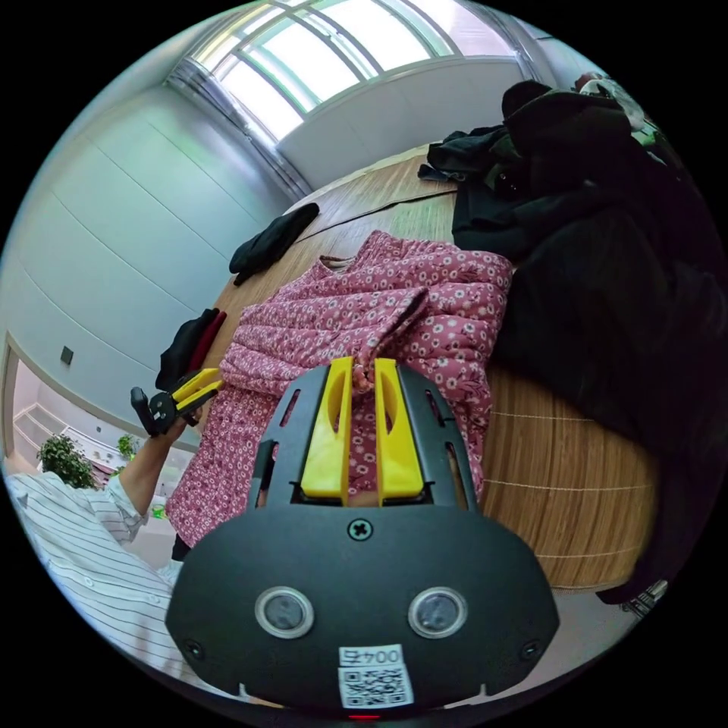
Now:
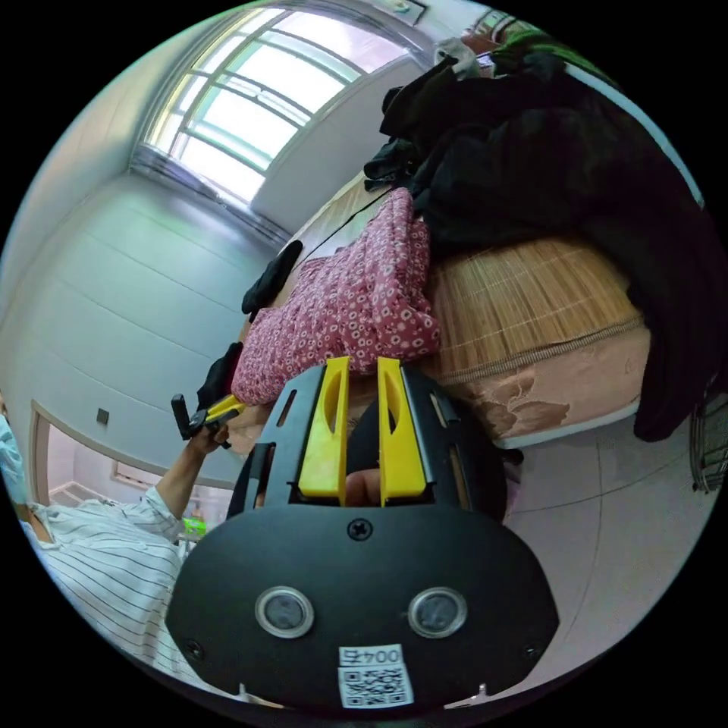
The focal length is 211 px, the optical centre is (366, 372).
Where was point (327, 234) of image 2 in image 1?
[353, 213]
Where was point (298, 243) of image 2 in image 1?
[314, 206]
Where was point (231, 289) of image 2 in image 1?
[230, 233]
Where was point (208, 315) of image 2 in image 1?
[198, 259]
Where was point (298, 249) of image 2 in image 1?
[312, 215]
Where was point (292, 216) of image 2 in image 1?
[319, 169]
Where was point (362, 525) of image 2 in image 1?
on the gripper
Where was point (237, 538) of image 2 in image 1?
on the gripper
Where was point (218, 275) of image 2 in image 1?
[220, 215]
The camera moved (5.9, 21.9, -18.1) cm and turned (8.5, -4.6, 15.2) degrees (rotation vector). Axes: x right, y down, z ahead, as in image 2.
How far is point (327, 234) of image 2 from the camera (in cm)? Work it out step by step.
Same point in image 1: (353, 213)
Lens distortion: too large to triangulate
Depth: about 92.1 cm
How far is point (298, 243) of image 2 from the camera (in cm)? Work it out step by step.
Same point in image 1: (314, 206)
Lens distortion: too large to triangulate
Depth: about 117.1 cm
